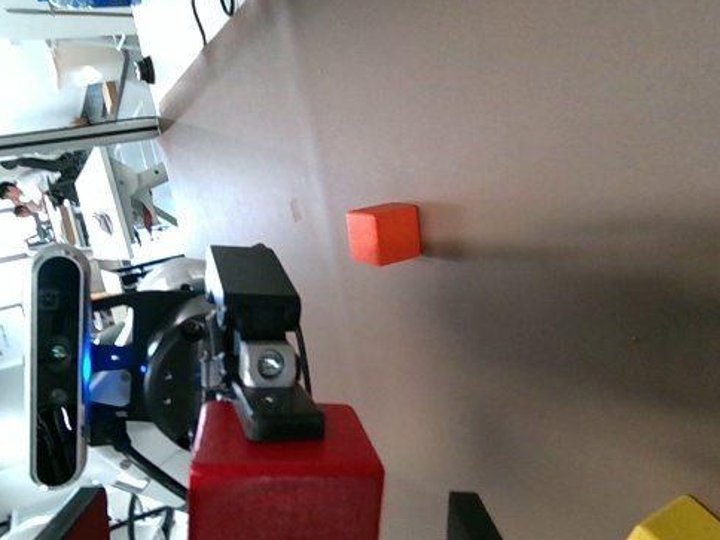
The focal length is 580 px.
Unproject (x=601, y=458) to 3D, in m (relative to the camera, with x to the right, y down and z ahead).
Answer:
(0.172, 0.136, 0.416)

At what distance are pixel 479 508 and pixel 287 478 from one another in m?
0.086

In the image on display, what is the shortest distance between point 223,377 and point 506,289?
0.897ft

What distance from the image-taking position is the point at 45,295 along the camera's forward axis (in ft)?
0.895

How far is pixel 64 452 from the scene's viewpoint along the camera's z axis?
0.944 ft

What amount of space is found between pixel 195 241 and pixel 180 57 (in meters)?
0.393

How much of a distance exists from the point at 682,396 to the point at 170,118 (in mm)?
1115

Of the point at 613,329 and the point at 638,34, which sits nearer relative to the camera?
the point at 638,34

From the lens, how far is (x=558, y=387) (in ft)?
1.430

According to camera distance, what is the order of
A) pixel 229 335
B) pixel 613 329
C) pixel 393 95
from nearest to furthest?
pixel 229 335
pixel 613 329
pixel 393 95

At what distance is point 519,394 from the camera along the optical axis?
0.475m

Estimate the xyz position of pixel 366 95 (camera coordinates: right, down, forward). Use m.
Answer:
(0.006, -0.168, 0.566)

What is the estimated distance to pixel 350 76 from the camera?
1.908ft

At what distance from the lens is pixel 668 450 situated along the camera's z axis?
0.368 meters

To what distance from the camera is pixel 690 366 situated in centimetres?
34.4

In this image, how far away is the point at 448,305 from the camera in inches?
20.80

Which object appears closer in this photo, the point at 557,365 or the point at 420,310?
the point at 557,365

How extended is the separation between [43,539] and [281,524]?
0.342 ft

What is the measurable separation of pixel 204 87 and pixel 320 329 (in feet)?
1.574

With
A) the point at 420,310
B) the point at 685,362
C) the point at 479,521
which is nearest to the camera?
the point at 479,521

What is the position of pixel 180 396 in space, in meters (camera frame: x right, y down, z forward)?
(-0.103, 0.073, 0.322)

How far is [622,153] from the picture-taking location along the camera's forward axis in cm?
35.2

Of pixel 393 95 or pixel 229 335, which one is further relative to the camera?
pixel 393 95
